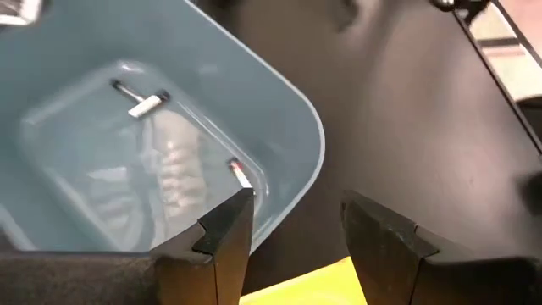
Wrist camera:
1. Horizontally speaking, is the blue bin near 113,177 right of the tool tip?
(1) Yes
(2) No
2
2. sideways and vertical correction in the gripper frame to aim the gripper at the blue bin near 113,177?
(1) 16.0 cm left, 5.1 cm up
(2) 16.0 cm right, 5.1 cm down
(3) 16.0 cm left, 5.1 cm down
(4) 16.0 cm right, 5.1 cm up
3
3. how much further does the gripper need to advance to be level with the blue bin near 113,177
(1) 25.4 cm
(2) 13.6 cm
2
